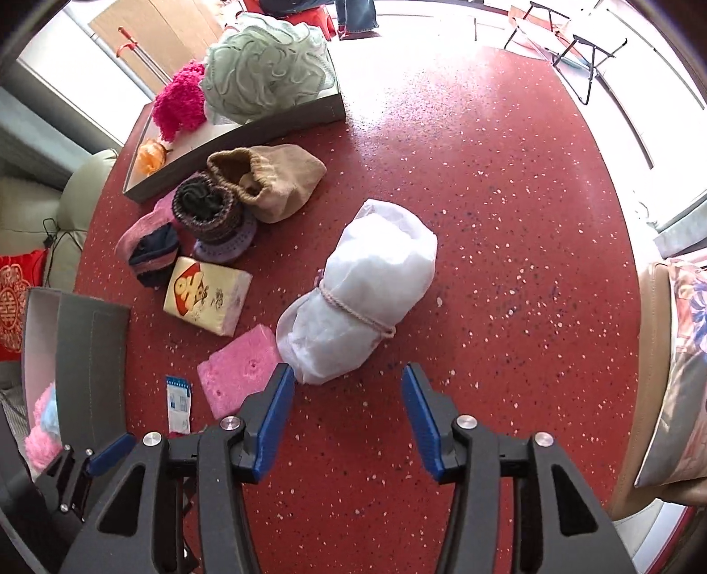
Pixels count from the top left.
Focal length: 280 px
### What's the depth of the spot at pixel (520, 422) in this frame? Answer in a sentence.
Seen from the camera, the spot at pixel (520, 422) lies at a depth of 15.3 centimeters.

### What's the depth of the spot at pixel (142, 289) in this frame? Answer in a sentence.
Seen from the camera, the spot at pixel (142, 289) lies at a depth of 23.4 centimeters.

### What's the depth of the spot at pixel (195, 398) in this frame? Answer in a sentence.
Seen from the camera, the spot at pixel (195, 398) lies at a depth of 19.6 centimeters.

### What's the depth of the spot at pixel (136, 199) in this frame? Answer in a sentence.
Seen from the camera, the spot at pixel (136, 199) lies at a depth of 25.6 centimeters.

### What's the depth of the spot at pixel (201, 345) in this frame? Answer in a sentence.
Seen from the camera, the spot at pixel (201, 345) lies at a depth of 20.7 centimeters.

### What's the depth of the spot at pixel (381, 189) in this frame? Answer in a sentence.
Seen from the camera, the spot at pixel (381, 189) lies at a depth of 21.1 centimeters.

